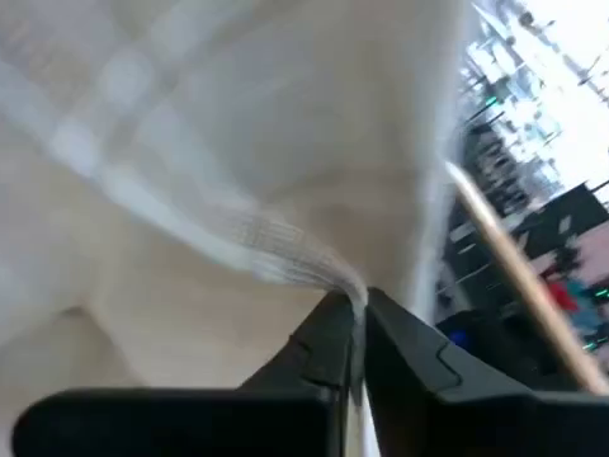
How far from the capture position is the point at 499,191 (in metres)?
3.341

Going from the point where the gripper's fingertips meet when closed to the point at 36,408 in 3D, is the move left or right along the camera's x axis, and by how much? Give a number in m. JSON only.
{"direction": "left", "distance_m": 0.037}

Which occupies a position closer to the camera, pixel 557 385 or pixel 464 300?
pixel 557 385

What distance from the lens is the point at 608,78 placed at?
300.3 cm

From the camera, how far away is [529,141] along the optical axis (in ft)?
10.770

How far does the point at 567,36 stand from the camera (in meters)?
3.218

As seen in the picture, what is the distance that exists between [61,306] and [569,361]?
6.055ft

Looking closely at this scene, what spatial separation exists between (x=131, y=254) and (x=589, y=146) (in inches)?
142.51

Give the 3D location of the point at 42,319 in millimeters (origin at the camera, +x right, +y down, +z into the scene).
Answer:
(-128, 44, 203)

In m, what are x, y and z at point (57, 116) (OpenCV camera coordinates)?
(-0.134, -0.061, 0.225)

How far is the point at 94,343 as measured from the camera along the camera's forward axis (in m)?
0.212

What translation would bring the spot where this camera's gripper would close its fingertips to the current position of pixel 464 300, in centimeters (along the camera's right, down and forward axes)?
(98.7, 42.7, 241.8)

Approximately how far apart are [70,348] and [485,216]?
2042 millimetres

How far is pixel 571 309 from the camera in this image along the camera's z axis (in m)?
2.726

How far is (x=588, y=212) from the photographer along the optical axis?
2823mm

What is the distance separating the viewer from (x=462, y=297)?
2540 millimetres

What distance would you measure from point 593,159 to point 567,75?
0.723m

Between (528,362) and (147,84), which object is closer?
(147,84)

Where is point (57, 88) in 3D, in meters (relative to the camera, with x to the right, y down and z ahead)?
(-0.133, -0.076, 0.225)

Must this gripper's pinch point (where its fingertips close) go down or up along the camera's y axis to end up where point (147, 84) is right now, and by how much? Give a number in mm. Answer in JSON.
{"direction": "up", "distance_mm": 97}

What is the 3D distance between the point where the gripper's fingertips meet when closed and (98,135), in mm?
187

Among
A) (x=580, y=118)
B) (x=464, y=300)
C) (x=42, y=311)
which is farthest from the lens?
(x=580, y=118)

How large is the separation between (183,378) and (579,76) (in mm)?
3861

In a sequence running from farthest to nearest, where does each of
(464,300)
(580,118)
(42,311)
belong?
(580,118), (464,300), (42,311)

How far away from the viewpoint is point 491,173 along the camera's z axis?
11.214 feet

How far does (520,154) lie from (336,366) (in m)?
3.748

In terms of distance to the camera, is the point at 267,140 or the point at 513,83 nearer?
the point at 267,140
